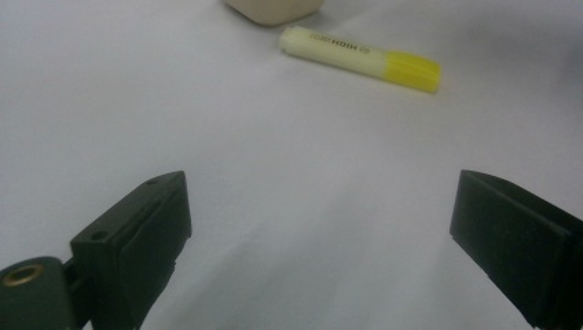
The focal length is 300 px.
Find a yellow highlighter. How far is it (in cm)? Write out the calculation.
Position in the image: (402, 68)
Opposite edges: (280, 36), (439, 78)
Apparent size = sqrt((439 - 280)^2 + (78 - 36)^2) = 164 px
Actual size: about 11.9 cm
Depth = focal length * actual size / apparent size = 300 * 11.9 / 164 = 21.8 cm
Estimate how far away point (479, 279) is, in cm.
13.6
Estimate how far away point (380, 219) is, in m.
0.151
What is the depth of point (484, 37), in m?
0.283
